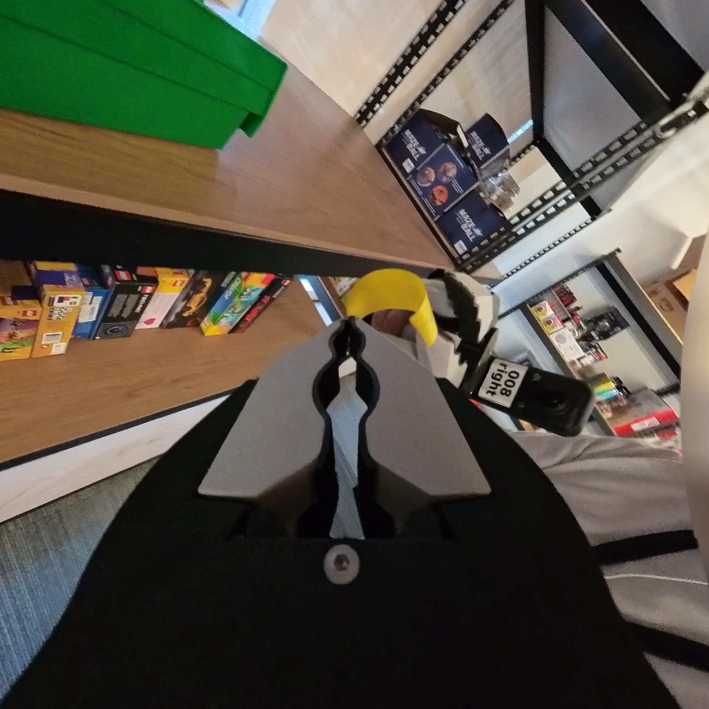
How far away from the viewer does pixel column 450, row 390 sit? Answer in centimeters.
Estimated at 9.2 centimeters.
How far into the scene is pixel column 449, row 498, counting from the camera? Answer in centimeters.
Looks like 6.4 centimeters.
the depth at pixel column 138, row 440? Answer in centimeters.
The depth is 108.4 centimeters.
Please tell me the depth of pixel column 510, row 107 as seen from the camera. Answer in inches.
55.2 inches or so.
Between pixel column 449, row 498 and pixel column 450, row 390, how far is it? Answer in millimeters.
Close to 34 millimeters.
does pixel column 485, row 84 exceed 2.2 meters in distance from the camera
no
